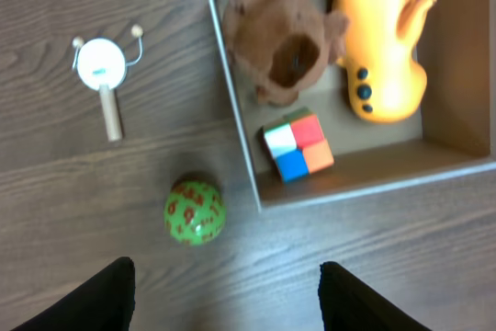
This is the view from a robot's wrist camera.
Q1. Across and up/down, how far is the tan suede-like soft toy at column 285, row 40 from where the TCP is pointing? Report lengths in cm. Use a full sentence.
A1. Depth aside, aligning with the tan suede-like soft toy at column 285, row 40 needs a move of 3.6 centimeters to the right and 6.1 centimeters up.

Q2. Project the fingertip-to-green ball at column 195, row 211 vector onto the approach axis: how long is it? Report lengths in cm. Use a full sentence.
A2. Ignoring sideways offset, the green ball at column 195, row 211 is ahead of the fingertips along the approach axis by 16.6 centimeters.

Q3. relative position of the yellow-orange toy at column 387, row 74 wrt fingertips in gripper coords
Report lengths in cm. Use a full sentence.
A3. The three-part move needed to put the fingertips on the yellow-orange toy at column 387, row 74 is 12.7 centimeters to the right, 3.3 centimeters up and 17.7 centimeters forward.

